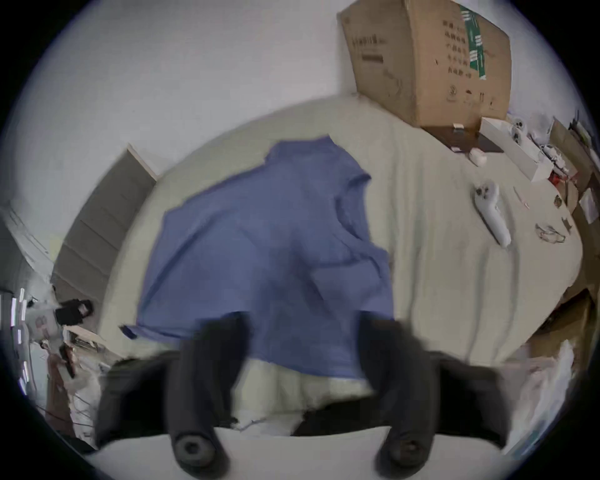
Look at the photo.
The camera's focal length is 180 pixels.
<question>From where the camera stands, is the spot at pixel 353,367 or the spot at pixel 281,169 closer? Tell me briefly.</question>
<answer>the spot at pixel 353,367</answer>
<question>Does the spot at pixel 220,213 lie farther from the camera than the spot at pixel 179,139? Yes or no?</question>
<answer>no</answer>
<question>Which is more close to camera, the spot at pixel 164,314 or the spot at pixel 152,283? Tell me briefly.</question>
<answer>Looks like the spot at pixel 164,314.</answer>
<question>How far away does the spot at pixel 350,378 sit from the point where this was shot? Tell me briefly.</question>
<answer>6.6 inches, roughly.</answer>
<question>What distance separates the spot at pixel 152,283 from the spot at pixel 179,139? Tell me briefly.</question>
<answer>About 39.2 inches, straight-line.</answer>
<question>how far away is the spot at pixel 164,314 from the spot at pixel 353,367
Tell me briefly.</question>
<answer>Close to 16.0 inches.</answer>
